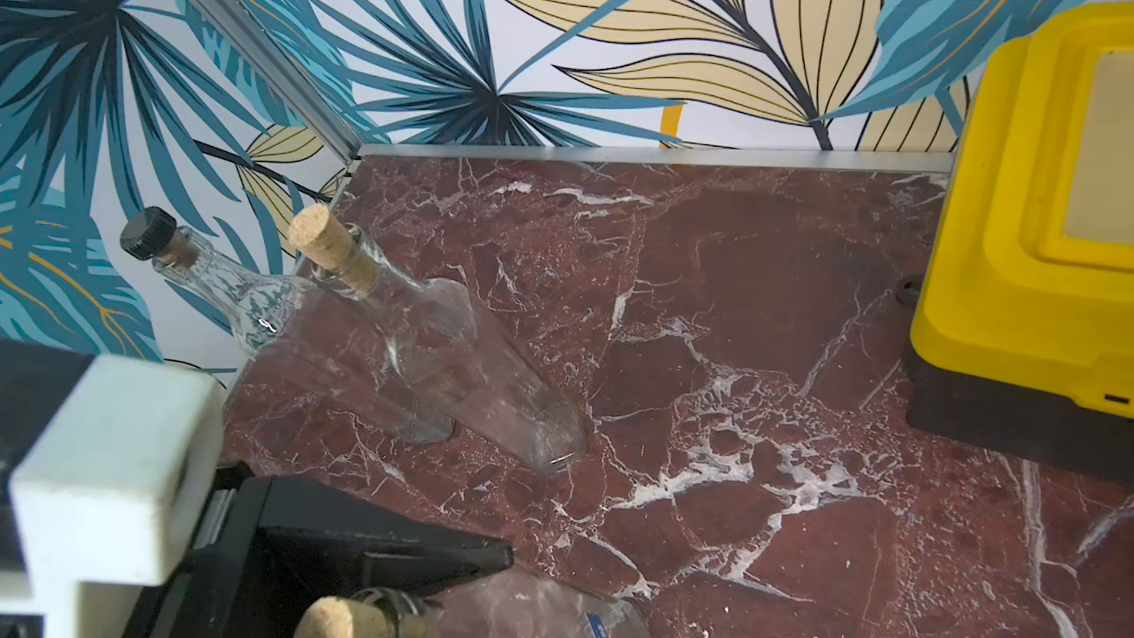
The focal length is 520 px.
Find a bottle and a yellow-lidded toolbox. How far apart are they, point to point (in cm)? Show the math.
Bottle: at (456, 359), depth ~ 29.4 cm
Yellow-lidded toolbox: at (1122, 330), depth ~ 19.9 cm
Gap across the image ~ 27.8 cm
Depth gap = 29.4 - 19.9 = 9.5 cm
Distance = sqrt(gap across the image**2 + depth gap**2) = sqrt(27.8**2 + 9.5**2) = 29.4 cm
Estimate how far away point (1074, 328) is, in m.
0.21
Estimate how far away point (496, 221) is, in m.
0.59
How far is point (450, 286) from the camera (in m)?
0.29
